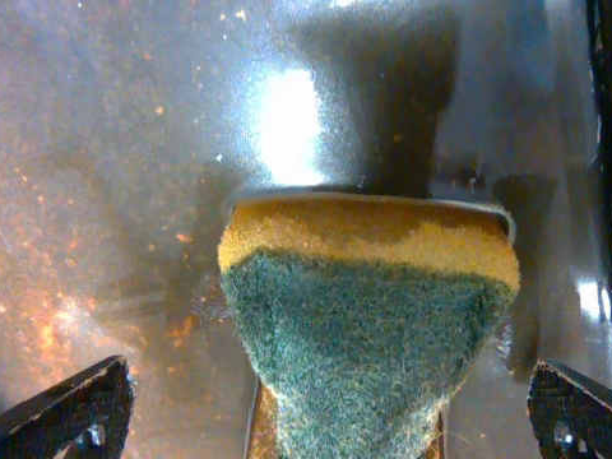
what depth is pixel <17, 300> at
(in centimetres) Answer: around 11.2 cm
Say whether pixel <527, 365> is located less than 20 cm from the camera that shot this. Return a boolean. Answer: true
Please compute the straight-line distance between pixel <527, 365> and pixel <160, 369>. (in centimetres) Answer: around 9.8 cm
